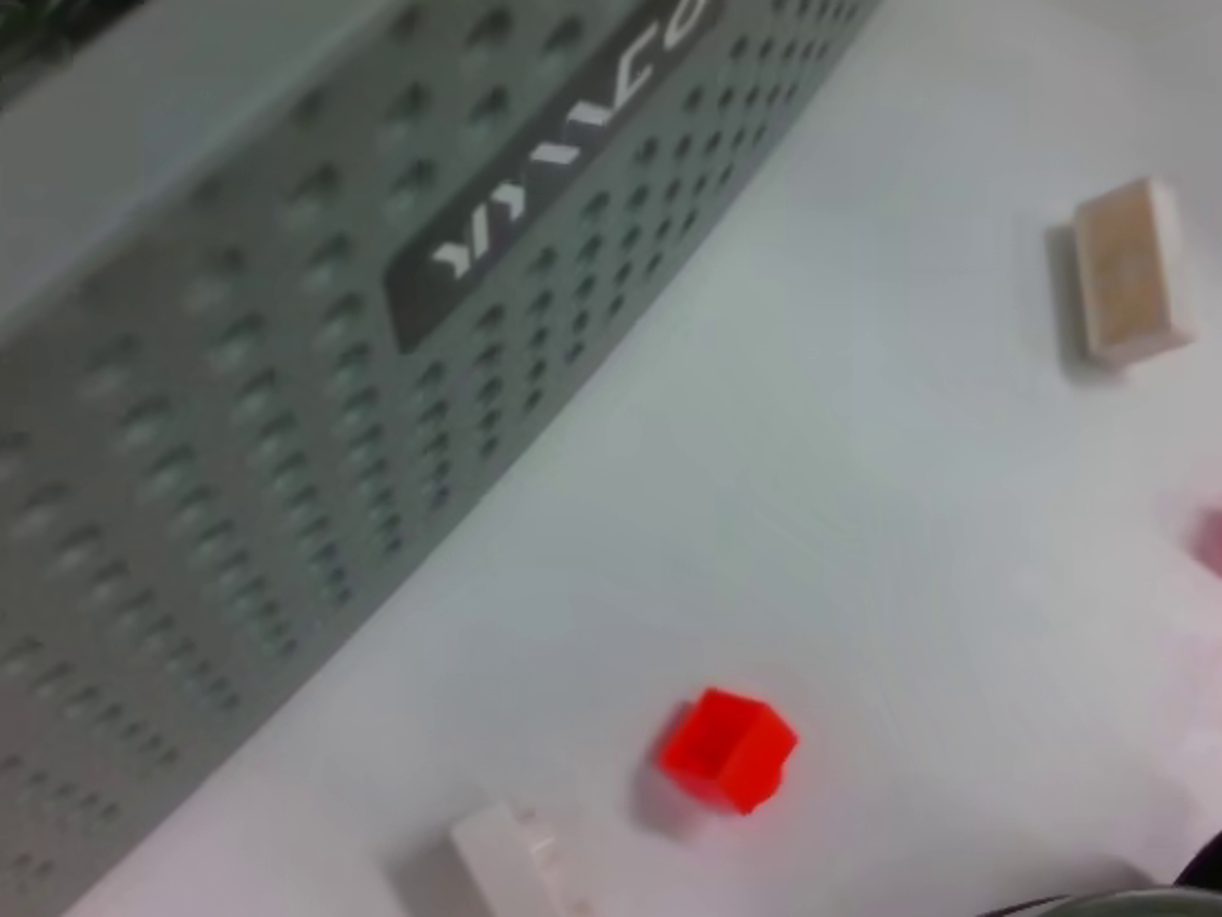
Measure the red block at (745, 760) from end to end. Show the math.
Actual span ≈ 1.8 cm
Edge pixels: (684, 719), (780, 783)
Span in the image = √((780 − 684)² + (783 − 719)²) = 115 px
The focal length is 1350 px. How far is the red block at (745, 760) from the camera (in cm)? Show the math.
Depth = focal length × actual span ÷ span in the image = 1350 × 1.8 ÷ 115 = 21.1 cm
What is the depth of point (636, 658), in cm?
22.8
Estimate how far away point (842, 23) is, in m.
0.240
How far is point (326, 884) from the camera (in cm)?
21.2
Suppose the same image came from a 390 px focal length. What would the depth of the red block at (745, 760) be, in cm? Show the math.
Depth = focal length × actual span ÷ span in the image = 390 × 1.8 ÷ 115 = 6.1 cm
